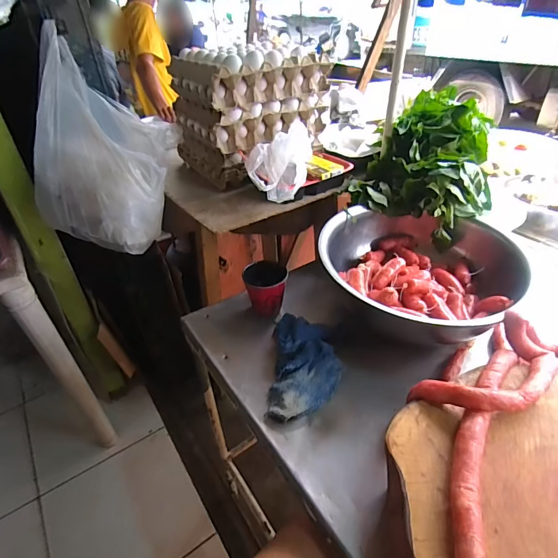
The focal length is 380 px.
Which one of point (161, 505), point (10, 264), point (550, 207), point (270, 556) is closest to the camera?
point (270, 556)

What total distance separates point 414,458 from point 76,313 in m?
1.05

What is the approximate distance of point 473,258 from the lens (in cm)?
77.7

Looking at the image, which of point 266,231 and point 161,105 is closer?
point 266,231

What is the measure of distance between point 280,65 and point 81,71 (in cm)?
44.5

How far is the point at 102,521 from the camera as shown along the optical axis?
105.4cm

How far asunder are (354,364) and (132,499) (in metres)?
0.85

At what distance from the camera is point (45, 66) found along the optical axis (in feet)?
2.48

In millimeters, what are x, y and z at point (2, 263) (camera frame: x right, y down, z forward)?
(-590, -34, 806)

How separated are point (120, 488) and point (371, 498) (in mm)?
917

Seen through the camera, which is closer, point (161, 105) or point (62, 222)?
point (62, 222)

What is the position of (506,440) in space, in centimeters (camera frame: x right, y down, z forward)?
(26.3, 18.8, 43.7)

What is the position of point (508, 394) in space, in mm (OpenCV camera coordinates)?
(270, 136, 444)

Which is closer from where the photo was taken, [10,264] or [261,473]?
[10,264]

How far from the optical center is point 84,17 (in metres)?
0.82

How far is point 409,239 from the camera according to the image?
0.82 meters

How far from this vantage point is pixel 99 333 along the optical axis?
1155 mm

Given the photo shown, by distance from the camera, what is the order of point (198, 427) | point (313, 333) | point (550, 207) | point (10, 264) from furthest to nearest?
point (198, 427) > point (550, 207) > point (10, 264) > point (313, 333)

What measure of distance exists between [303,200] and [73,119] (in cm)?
50.6

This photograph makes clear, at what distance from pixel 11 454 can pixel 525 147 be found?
200.3cm

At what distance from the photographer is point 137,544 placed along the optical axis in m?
1.02

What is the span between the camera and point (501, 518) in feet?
1.22

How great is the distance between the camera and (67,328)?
1133mm
